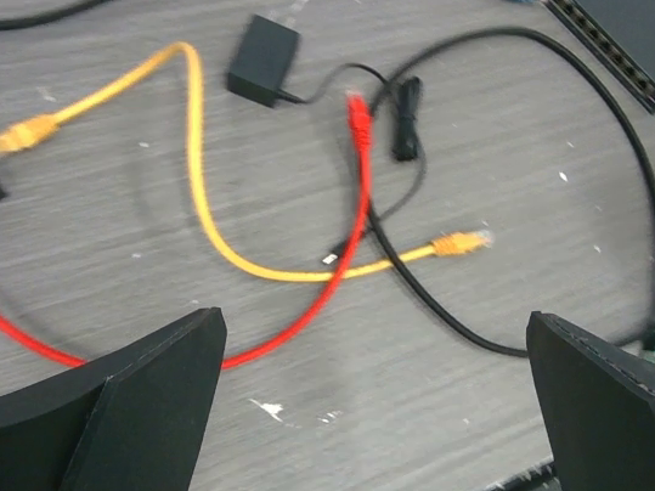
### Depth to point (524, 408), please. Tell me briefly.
It's 35.4 cm away.

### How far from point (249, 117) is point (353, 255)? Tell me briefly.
Estimated: 11.8 cm.

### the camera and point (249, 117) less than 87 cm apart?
yes

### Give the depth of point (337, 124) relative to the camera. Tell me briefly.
37.6 cm or so.

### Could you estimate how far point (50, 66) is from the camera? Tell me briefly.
Roughly 35.6 cm from the viewpoint.

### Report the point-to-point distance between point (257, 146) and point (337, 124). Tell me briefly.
Roughly 5.9 cm.

